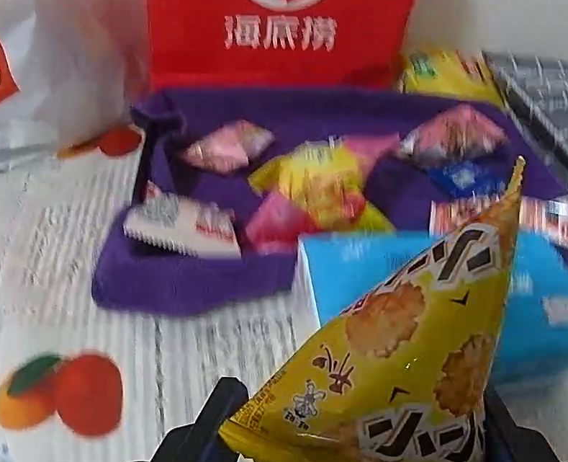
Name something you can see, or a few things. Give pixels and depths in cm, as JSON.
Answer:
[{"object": "yellow cracker packet", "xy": [399, 387], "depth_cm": 8.6}]

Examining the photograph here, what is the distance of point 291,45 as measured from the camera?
0.365 metres

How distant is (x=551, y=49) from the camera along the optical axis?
1.640 ft

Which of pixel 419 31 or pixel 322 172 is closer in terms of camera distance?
pixel 322 172

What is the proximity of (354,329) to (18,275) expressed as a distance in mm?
265

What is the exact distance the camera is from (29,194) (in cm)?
32.4

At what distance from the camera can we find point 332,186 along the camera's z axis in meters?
0.248

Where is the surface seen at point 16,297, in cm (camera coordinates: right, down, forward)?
(-18.0, 3.8, 25.4)

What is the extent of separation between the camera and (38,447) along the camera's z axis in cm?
18.8

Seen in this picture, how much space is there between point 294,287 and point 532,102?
304 millimetres

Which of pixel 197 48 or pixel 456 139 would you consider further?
pixel 197 48

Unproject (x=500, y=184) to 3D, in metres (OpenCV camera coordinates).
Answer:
(0.177, -0.042, 0.334)

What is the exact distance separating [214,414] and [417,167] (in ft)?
1.011

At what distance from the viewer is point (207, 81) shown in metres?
0.380

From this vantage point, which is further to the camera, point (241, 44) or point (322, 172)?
point (241, 44)

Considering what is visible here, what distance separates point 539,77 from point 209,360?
1.546 feet

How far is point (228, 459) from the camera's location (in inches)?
3.70

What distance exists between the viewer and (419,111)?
1.330 ft
